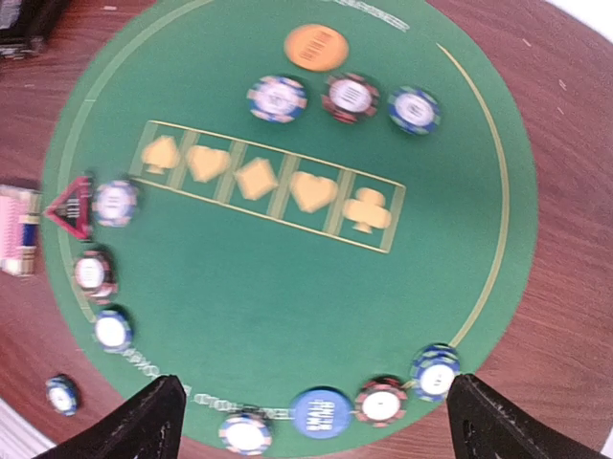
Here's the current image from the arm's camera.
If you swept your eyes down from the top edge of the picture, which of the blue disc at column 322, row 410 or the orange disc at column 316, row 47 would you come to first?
the orange disc

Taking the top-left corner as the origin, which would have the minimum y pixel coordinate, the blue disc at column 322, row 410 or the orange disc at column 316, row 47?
the orange disc

